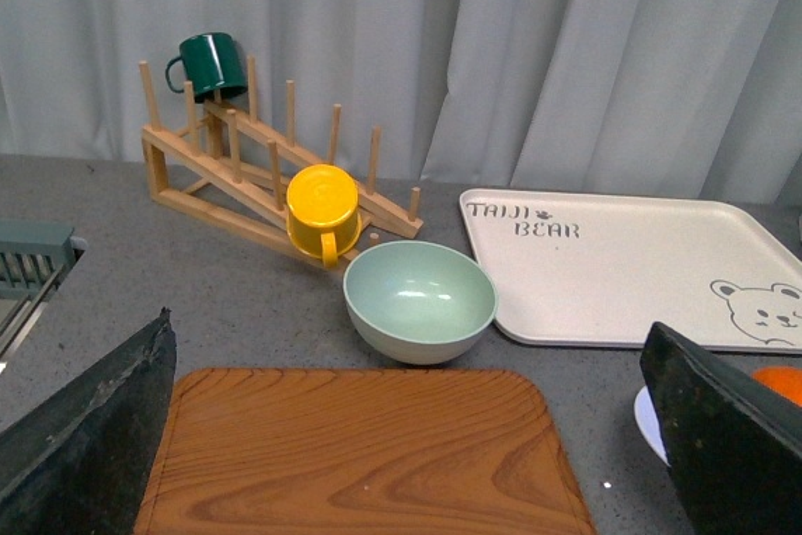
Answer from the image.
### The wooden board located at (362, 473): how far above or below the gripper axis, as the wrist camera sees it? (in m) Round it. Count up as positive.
-0.27

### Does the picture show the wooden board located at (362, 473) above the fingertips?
no

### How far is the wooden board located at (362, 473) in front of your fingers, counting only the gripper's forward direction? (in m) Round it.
0.18

